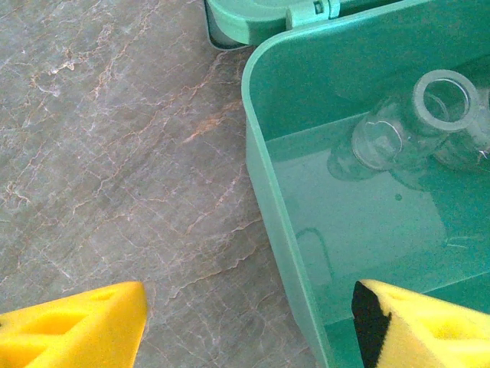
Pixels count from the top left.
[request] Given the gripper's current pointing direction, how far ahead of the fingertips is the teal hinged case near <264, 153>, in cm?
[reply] 3.2 centimetres.
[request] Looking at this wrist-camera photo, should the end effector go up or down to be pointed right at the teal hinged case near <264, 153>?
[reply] Up.
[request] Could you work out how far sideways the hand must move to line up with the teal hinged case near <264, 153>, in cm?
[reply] 0.7 centimetres right.
